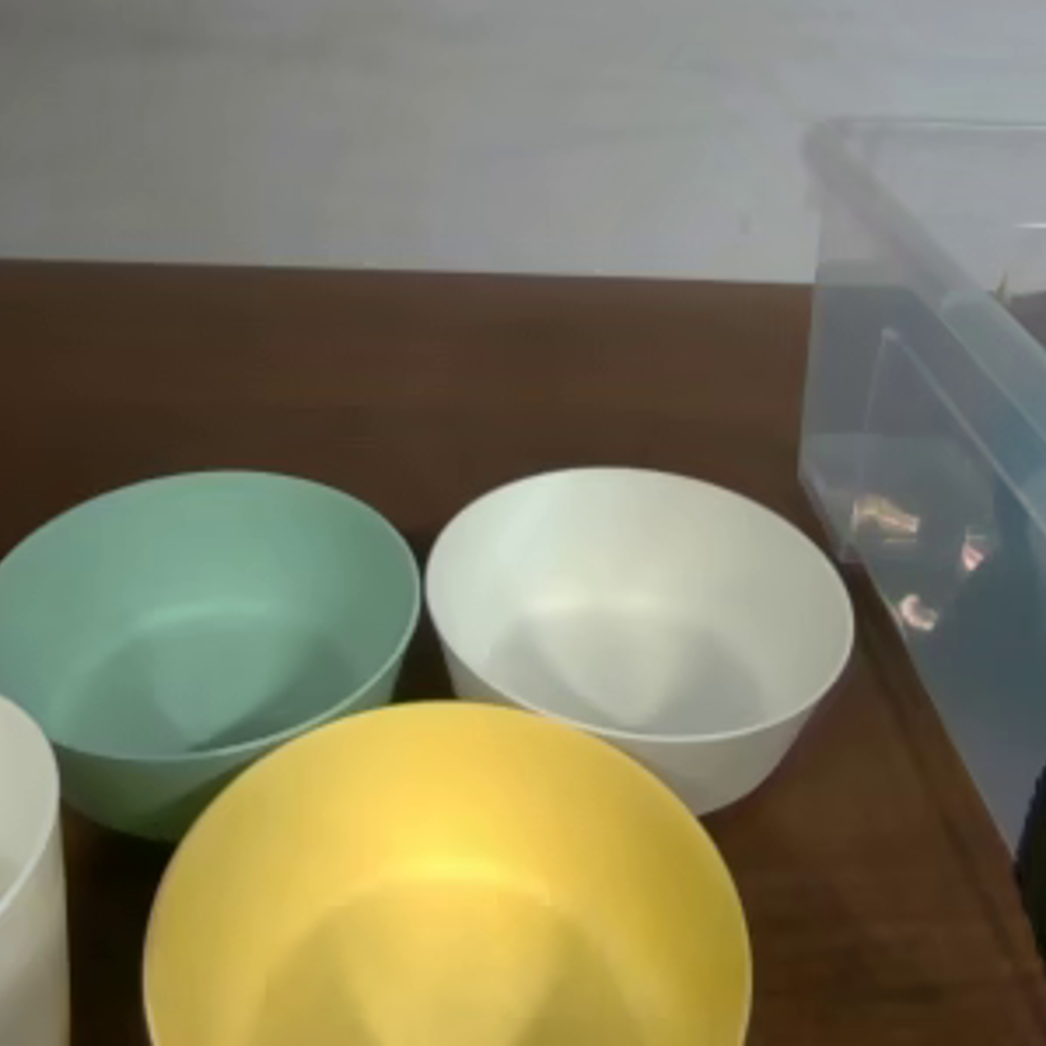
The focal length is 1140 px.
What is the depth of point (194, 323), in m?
0.562
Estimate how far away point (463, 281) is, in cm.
62.1
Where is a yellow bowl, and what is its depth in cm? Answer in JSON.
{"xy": [446, 886], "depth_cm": 28.3}
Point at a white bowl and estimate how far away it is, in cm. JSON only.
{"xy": [641, 610], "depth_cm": 37.9}
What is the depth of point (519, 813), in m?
0.278
